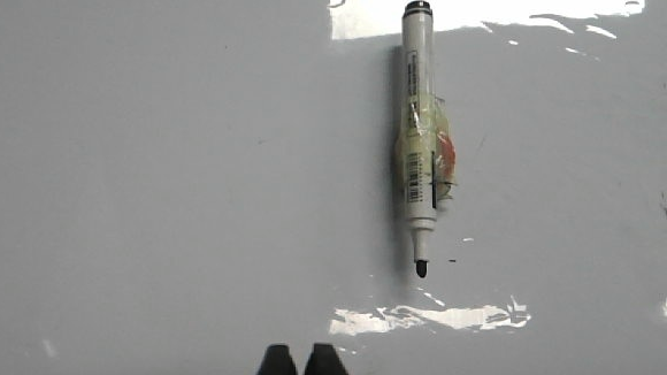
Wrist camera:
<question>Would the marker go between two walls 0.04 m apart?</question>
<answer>Yep</answer>
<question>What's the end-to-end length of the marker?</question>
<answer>Roughly 0.136 m.</answer>
